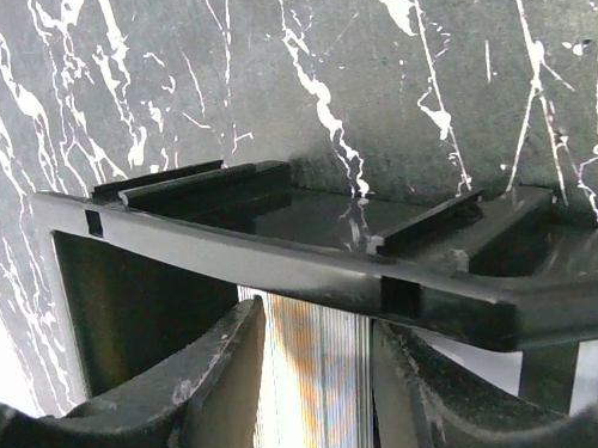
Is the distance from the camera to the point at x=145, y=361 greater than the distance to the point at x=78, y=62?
No
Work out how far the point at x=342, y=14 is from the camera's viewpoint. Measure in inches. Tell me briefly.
Around 6.4 inches.
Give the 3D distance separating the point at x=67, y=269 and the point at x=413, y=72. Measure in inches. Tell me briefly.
That's roughly 4.8 inches.
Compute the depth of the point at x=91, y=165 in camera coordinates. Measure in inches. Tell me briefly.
Estimated at 11.0 inches.
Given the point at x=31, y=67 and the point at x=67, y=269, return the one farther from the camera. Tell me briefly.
The point at x=31, y=67 is further away.
